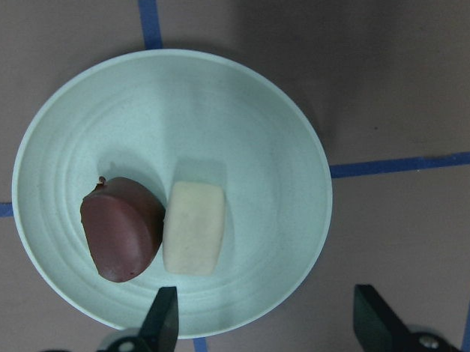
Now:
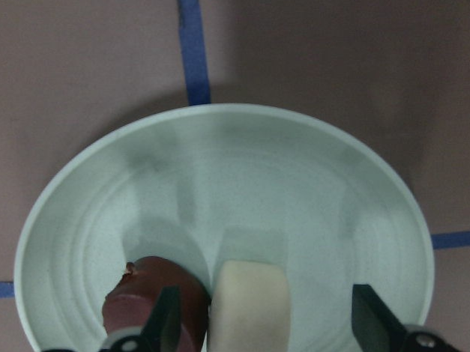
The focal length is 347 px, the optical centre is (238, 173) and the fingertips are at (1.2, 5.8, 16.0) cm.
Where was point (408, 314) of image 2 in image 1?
[319, 223]
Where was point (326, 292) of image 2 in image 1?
[258, 212]
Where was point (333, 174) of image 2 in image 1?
[258, 112]
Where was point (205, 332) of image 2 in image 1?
[161, 234]
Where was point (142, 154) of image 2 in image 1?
[110, 92]
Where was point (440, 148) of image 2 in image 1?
[337, 95]
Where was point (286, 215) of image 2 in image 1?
[224, 146]
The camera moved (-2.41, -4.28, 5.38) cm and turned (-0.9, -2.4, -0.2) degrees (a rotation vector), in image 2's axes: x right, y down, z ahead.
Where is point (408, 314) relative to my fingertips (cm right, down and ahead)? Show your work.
In image 1: (319, 223)
Lens distortion: small
Corrected for the turn = (319, 223) rotated by (0.9, 2.4, 0.2) degrees = (334, 218)
Shift in y = 218 - 314 = -96 px
Pixels from centre = 218 - 173 = 45 px
Depth = (focal length * move down - pixels from centre * move ahead) / shift = (347 * (-4.28) - 45 * 5.38) / (-96) = (-1485.16 - 242.1) / (-96) = -1727.26 / (-96) = 18.0 cm
Right of the camera = (x - centre x) * depth / focal length = (408 - 238) * 18.0 / 347 = 8.8 cm
Down from the camera = (y - centre y) * depth / focal length = (314 - 173) * 18.0 / 347 = 7.3 cm
From the fingertips = (right, down, depth) - fingertips = (8.8, 7.3, 18.0) - (1.2, 5.8, 16.0) = (7.6, 1.5, 2.0) cm
Between the fingers? no
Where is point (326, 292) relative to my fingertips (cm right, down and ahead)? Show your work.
In image 1: (258, 212)
Lens distortion: small
Corrected for the turn = (258, 212) rotated by (0.9, 2.4, 0.2) degrees = (272, 207)
Shift in y = 207 - 292 = -85 px
Pixels from centre = 207 - 173 = 34 px
Depth = (focal length * move down - pixels from centre * move ahead) / shift = (347 * (-4.28) - 34 * 5.38) / (-85) = (-1485.16 - 182.92) / (-85) = -1668.08 / (-85) = 19.6 cm
Right of the camera = (x - centre x) * depth / focal length = (326 - 238) * 19.6 / 347 = 5.0 cm
Down from the camera = (y - centre y) * depth / focal length = (292 - 173) * 19.6 / 347 = 6.7 cm
From the fingertips = (right, down, depth) - fingertips = (5.0, 6.7, 19.6) - (1.2, 5.8, 16.0) = (3.8, 0.9, 3.6) cm
Between the fingers? no
